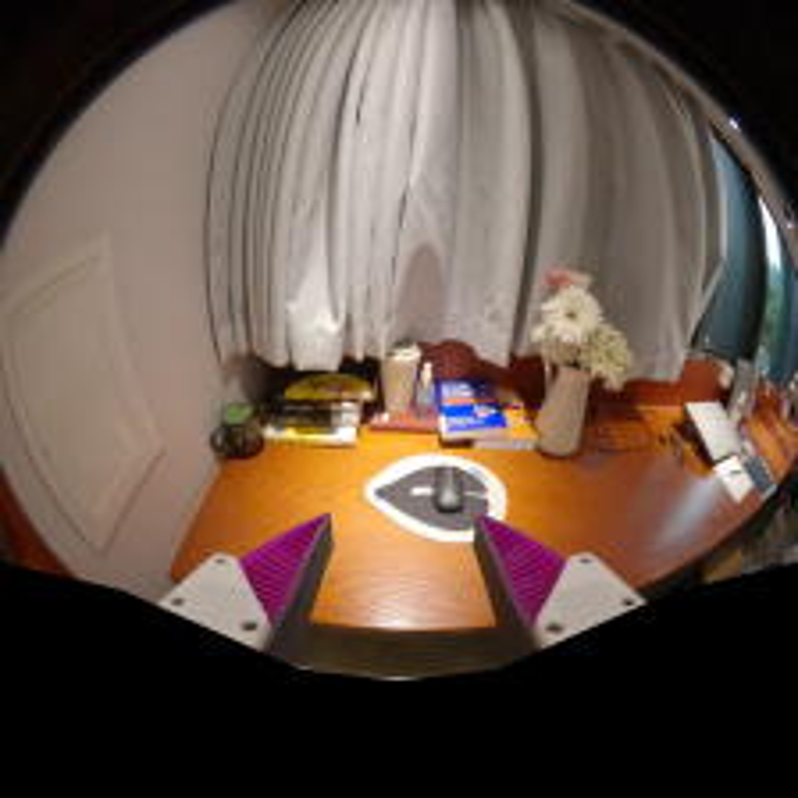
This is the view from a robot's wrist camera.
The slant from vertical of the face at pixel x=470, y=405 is 84°.
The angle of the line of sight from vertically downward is 56°.
